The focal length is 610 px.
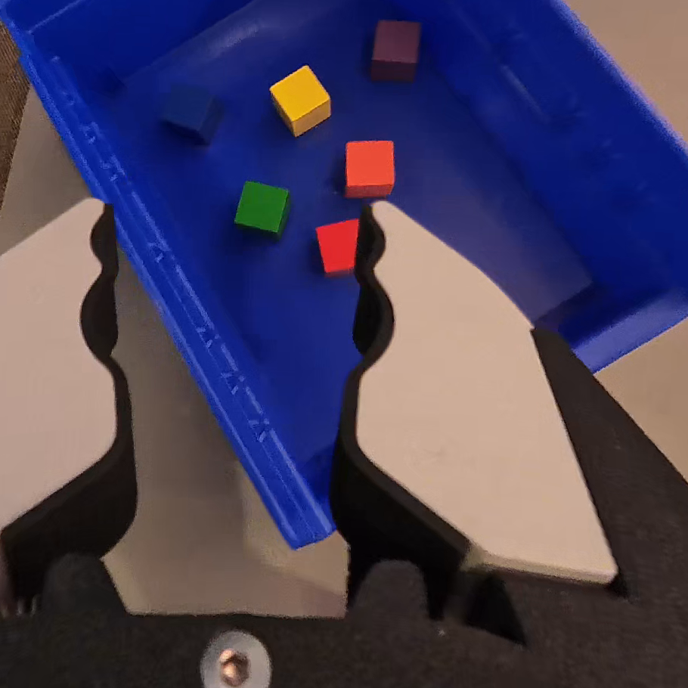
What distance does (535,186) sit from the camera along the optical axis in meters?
0.347

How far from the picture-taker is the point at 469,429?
0.270ft

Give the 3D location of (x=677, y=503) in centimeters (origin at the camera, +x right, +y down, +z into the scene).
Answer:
(3.6, 1.6, 7.9)

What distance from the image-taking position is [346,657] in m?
0.056

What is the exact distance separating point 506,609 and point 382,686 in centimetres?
1.8

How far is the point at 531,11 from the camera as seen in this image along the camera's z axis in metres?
0.268

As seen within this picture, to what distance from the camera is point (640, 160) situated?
0.898 ft

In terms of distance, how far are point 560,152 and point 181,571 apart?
0.959 feet

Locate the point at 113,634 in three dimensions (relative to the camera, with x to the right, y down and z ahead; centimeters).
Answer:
(-2.0, 2.4, 5.4)

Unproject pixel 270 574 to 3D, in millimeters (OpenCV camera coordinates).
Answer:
(-43, 117, 344)

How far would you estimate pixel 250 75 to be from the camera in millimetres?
349

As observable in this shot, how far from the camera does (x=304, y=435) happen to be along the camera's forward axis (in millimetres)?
345

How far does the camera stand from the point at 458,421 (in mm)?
83

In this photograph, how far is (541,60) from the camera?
0.923 feet
